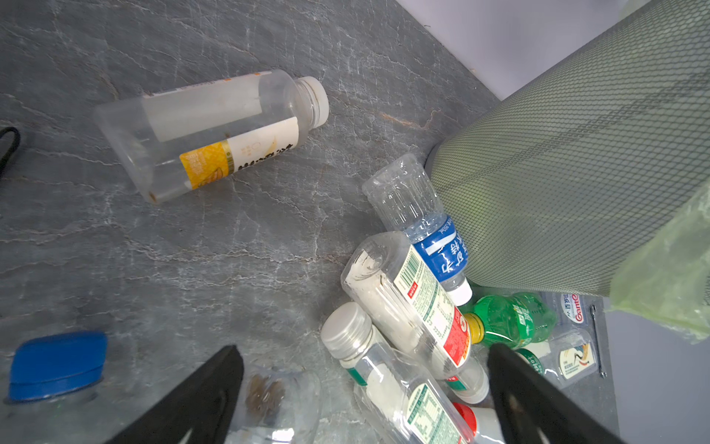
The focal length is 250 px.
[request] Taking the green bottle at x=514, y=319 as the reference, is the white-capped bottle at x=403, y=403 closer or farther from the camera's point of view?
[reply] closer
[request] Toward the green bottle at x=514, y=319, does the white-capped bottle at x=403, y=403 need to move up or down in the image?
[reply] up
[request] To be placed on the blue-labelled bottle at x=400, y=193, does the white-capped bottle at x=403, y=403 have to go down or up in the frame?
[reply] up
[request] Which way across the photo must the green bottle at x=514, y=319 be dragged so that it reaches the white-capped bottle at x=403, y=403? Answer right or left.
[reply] left
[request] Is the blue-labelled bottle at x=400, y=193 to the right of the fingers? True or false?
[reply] true
